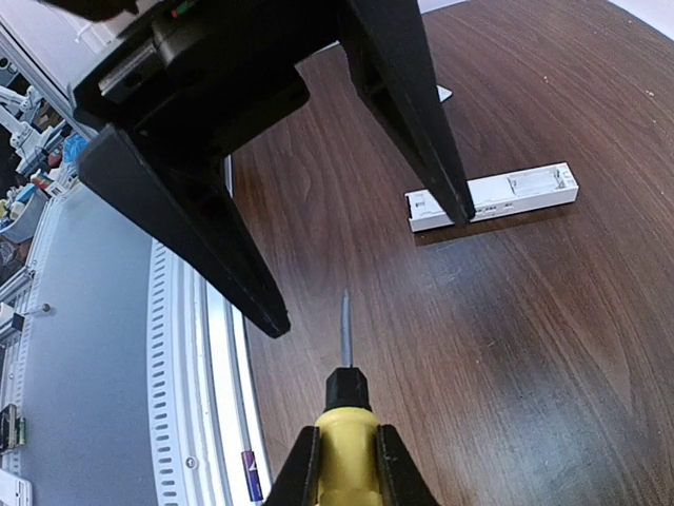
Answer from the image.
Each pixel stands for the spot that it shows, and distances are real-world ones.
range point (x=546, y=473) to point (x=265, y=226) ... 33.8 cm
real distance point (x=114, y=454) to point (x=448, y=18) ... 75.6 cm
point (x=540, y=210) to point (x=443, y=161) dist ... 23.6 cm
